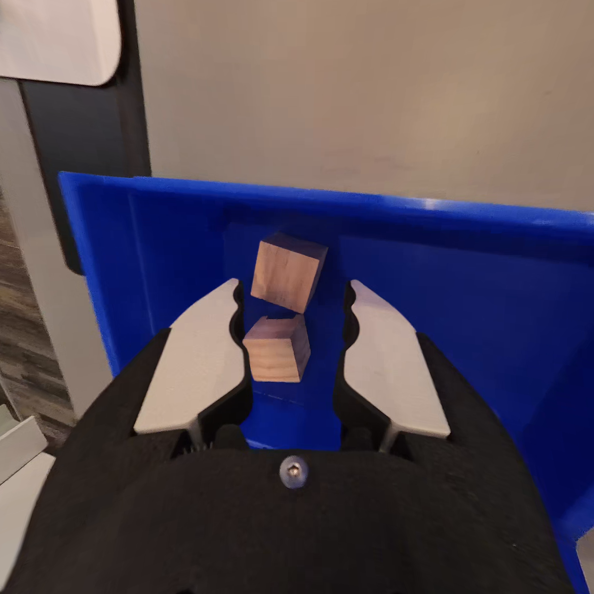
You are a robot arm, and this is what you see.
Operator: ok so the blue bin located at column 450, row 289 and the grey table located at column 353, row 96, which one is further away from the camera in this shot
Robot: blue bin
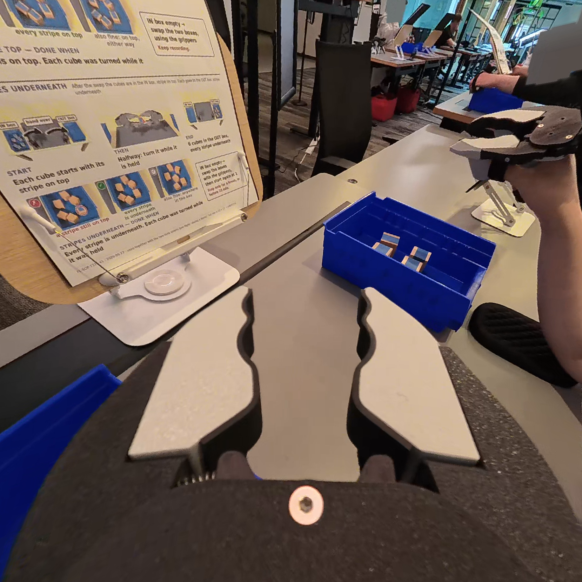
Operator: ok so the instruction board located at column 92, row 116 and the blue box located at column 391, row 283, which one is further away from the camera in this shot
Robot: blue box
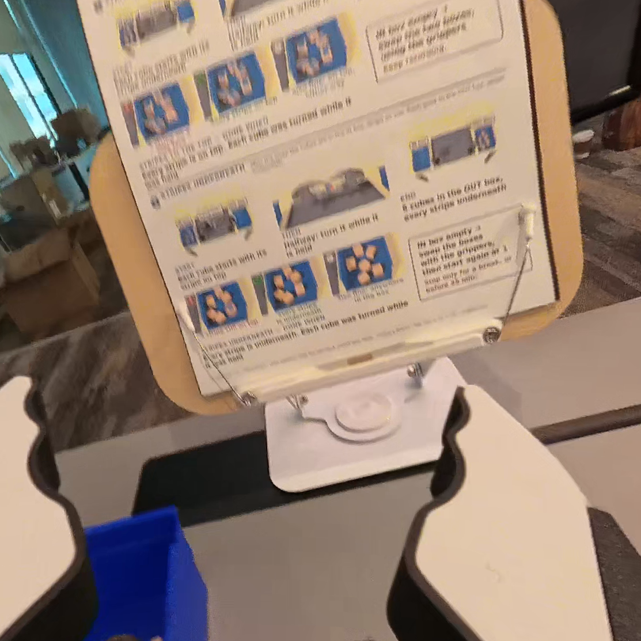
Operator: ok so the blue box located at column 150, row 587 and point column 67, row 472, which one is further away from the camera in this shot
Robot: point column 67, row 472
